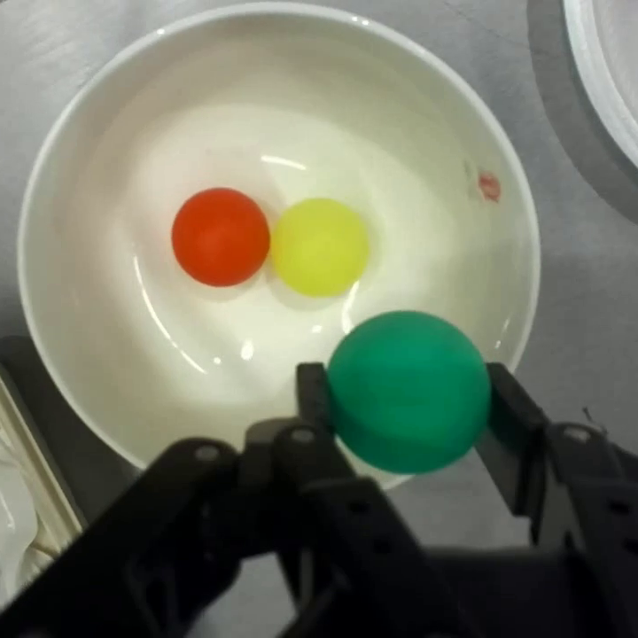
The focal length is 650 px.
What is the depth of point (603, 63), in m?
0.242
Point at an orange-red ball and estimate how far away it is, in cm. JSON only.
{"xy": [221, 237], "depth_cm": 25.2}
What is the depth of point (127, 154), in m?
0.253
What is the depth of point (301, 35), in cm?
20.7
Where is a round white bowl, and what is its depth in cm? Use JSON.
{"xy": [416, 169], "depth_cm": 25.5}
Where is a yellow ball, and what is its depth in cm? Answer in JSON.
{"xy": [320, 246], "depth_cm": 25.2}
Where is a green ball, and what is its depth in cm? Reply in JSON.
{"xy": [408, 389], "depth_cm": 15.1}
